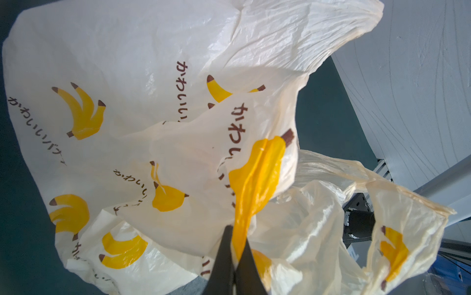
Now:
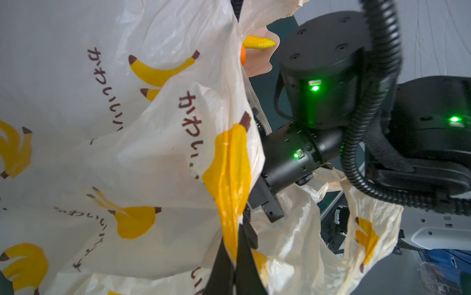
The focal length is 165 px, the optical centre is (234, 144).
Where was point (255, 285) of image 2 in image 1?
on the gripper
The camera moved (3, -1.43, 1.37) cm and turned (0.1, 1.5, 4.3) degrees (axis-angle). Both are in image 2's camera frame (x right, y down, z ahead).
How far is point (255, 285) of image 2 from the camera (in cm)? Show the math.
Same point in image 1: it moves with the camera, so can't triangulate
Depth ≈ 5.9 cm
